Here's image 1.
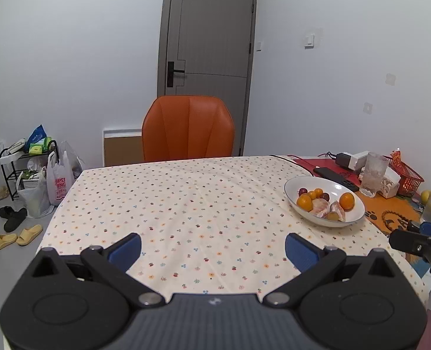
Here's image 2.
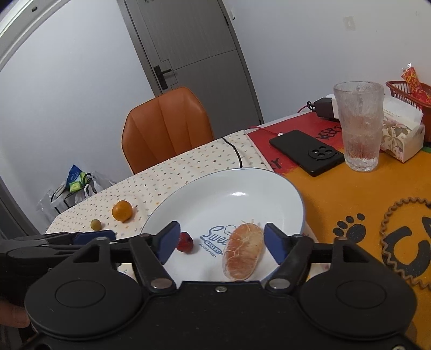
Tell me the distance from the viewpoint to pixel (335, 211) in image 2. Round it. Somewhere near 9in.
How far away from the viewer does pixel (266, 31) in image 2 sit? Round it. Around 40in.
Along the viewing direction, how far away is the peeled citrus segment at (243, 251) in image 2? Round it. I'd estimate 8in.
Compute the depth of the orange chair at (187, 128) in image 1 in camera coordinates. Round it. 46in, roughly.
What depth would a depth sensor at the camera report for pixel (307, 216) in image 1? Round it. About 16in from the camera.
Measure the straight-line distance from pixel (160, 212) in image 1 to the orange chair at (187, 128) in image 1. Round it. Around 32in.
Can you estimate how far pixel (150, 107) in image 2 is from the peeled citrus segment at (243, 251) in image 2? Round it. Roughly 39in.
